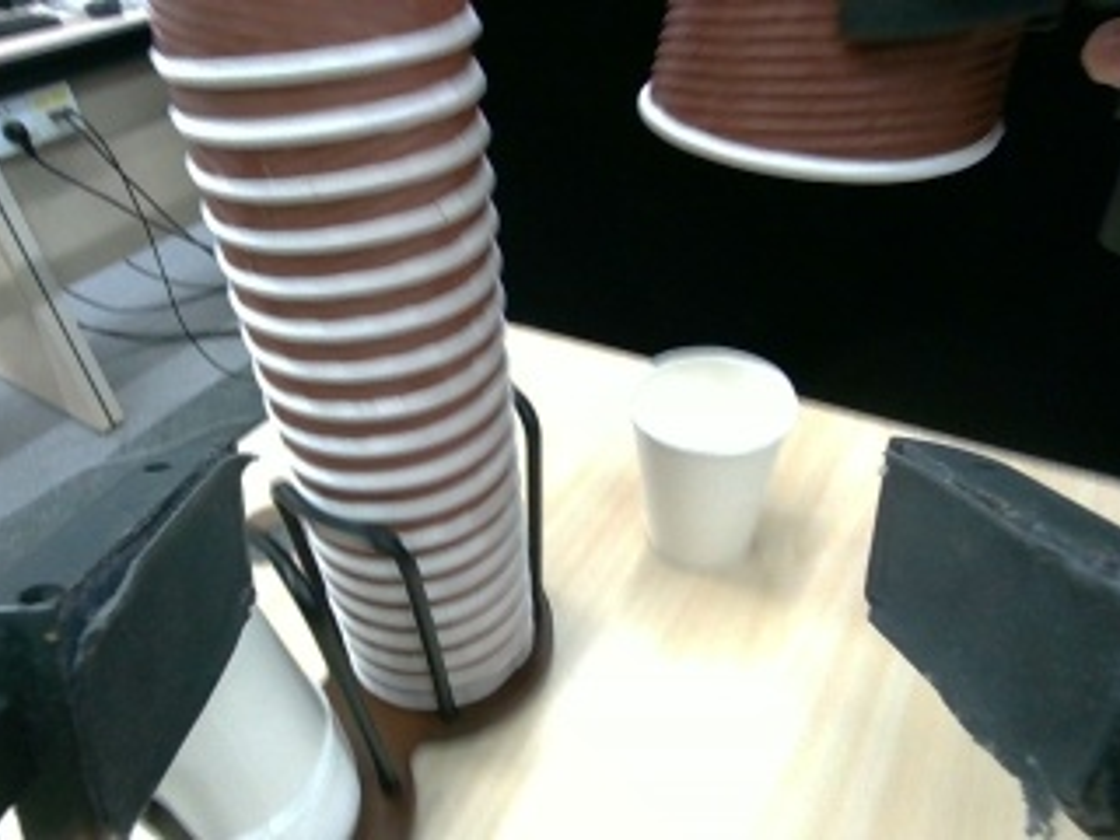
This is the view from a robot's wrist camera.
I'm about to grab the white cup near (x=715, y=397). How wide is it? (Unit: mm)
64 millimeters
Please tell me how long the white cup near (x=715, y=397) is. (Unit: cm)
10.9 centimeters
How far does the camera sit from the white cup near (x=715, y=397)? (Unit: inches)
15.0 inches
